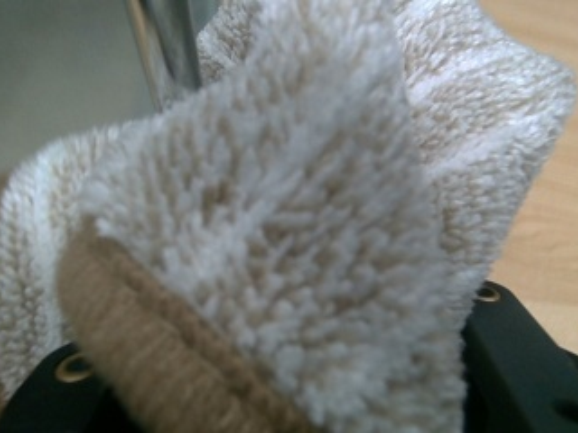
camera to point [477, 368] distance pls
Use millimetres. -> Around 62 millimetres.
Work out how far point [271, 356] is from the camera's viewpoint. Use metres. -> Point [271, 356] sits about 0.061 metres away.
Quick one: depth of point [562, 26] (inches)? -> About 10.9 inches.
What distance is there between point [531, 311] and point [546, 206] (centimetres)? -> They're about 5.7 centimetres apart.
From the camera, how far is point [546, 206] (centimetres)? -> I'd estimate 17.4 centimetres.
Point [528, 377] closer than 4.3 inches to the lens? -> Yes
